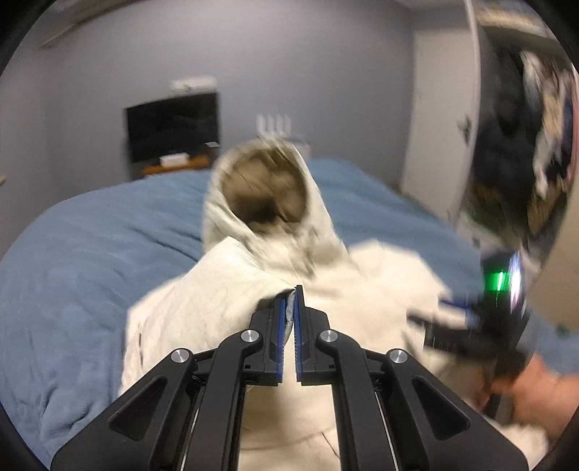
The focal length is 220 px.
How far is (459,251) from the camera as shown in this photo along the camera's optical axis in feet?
1.525

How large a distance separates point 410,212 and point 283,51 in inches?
65.53

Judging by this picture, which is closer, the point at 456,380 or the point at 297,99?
the point at 456,380

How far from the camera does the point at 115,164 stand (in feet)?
4.354

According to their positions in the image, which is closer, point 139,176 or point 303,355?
point 303,355

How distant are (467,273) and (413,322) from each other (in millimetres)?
333

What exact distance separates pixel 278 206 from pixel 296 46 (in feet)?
5.635

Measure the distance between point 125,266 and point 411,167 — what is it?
267.8 cm

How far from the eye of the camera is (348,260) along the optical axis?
43.1cm

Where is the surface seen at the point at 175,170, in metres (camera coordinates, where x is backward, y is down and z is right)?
(-1.333, -0.461, -0.781)

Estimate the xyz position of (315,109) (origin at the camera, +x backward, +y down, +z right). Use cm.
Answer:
(-166.8, -109.4, 21.7)

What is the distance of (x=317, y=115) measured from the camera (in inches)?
67.09

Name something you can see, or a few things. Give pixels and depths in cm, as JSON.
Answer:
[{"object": "dark screen", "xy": [174, 127], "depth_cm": 130.9}]

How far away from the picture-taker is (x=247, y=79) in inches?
54.84

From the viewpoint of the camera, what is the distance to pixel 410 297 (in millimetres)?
355

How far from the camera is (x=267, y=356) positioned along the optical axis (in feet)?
0.237

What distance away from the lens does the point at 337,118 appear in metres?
1.767

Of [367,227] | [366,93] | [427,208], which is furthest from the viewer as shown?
[427,208]
